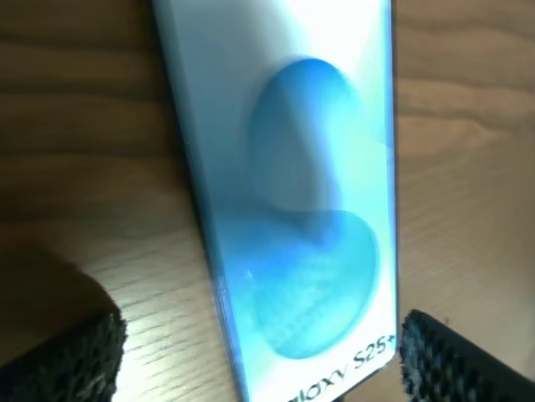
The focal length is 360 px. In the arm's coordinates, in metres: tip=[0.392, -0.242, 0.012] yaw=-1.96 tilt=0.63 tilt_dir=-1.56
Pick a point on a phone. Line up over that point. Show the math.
Phone: pixel (279, 63)
Spot straight below the gripper: (233, 305)
Gap right in the image ~ 0.011 m
Gap up in the image ~ 0.068 m
Image right, in the arm's axes = (cos(yaw), sin(yaw)) = (cos(-1.96), sin(-1.96)) = (-0.379, -0.925)
Image up, in the arm's axes = (-sin(yaw), cos(yaw)) = (0.925, -0.379)
Move = gap right * image right + gap up * image up = 0.011 * (-0.379, -0.925) + 0.068 * (0.925, -0.379) = (0.059, -0.036) m
Goal = tip + move = (0.392, -0.242) + (0.059, -0.036) = (0.451, -0.278) m
Length of the move = sqrt(0.059**2 + (-0.036)**2) = 0.069 m
Lined up to begin with (within 0.02 m)? 0.069 >= 0.02, so no
